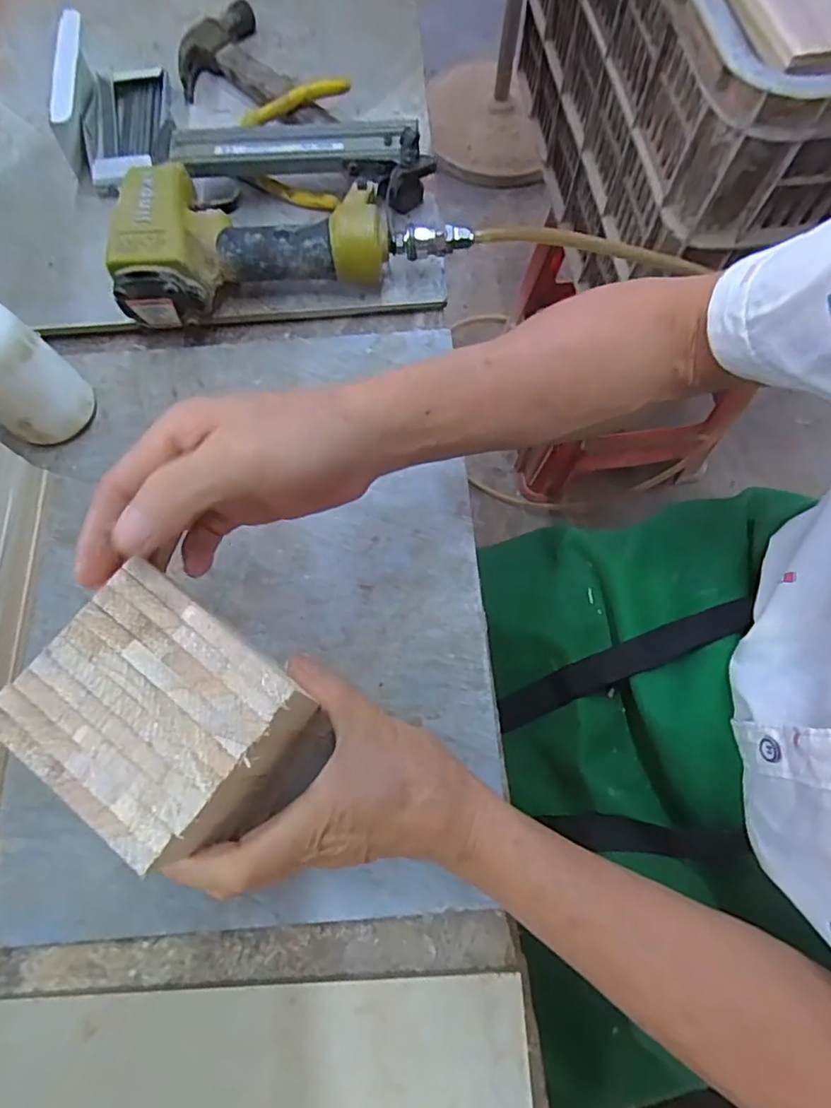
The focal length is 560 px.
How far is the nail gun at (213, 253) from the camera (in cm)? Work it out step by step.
Endpoints: (120, 186), (432, 171)
True span ≈ 24.1 cm
Span in pixels = √((432 − 120)² + (186 − 171)²) = 312 px
Depth = focal length × true span / span in pixels = 560 × 24.1 / 312 = 43.3 cm
